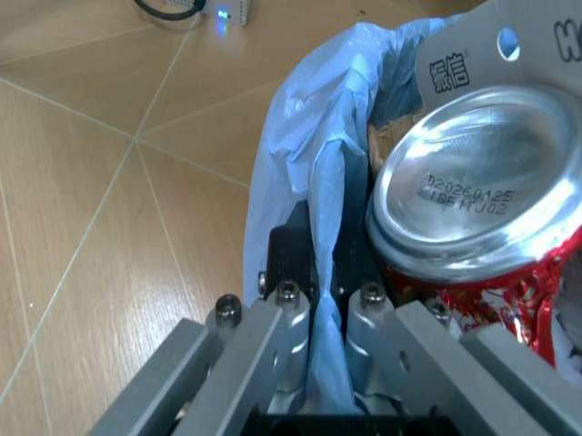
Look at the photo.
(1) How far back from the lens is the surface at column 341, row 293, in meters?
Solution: That's 0.096 meters.
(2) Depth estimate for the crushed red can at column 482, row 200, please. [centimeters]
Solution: It's about 9.5 centimeters away.
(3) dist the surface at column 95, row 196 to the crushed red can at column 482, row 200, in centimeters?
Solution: Around 38.6 centimeters, point to point.
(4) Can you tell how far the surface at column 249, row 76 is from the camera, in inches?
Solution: About 17.7 inches.
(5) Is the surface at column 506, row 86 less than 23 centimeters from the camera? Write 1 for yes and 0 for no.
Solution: 1
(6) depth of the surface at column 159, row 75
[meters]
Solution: I'd estimate 0.420 meters.
